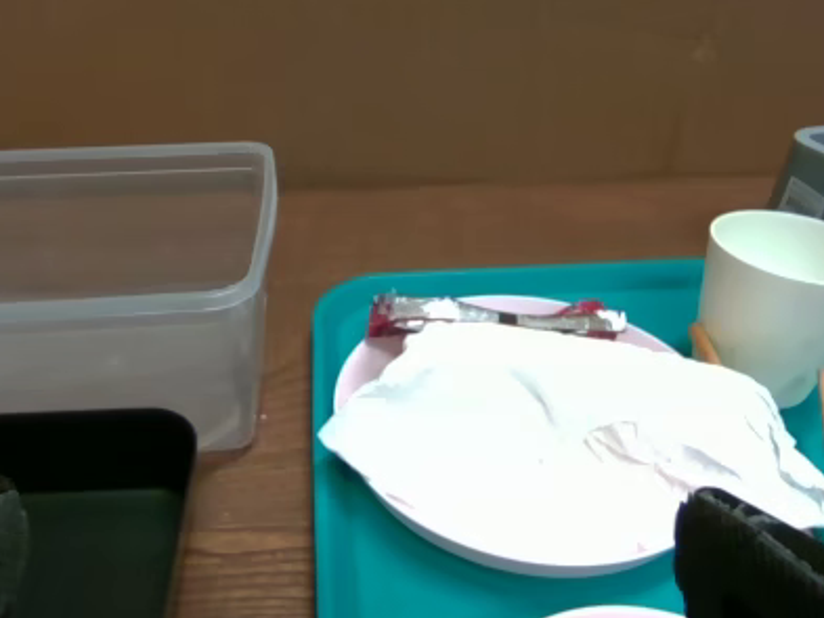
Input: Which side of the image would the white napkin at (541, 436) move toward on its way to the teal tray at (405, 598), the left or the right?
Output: left
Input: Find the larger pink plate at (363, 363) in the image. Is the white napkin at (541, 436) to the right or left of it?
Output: right
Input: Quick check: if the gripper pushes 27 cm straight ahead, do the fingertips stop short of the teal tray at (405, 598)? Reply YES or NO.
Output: NO
